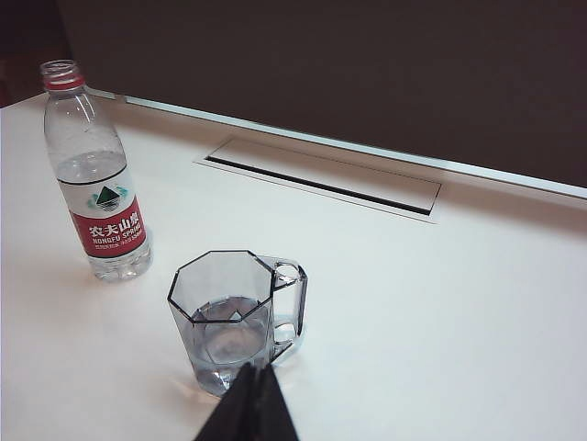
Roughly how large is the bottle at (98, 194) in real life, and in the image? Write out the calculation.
Actual size ≈ 22.6 cm
Endpoints: (58, 61), (124, 279)
Size in the image = √((124 - 58)² + (279 - 61)²) = 228 px
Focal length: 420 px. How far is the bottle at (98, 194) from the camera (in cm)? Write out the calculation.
Distance from the camera = focal length · actual size / size in the image = 420 · 22.6 / 228 = 41.6 cm
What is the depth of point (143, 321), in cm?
42.1
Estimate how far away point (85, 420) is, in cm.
33.7
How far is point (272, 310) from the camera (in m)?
0.324
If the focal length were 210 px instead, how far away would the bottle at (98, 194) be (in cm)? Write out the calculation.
Distance from the camera = focal length · actual size / size in the image = 210 · 22.6 / 228 = 20.8 cm
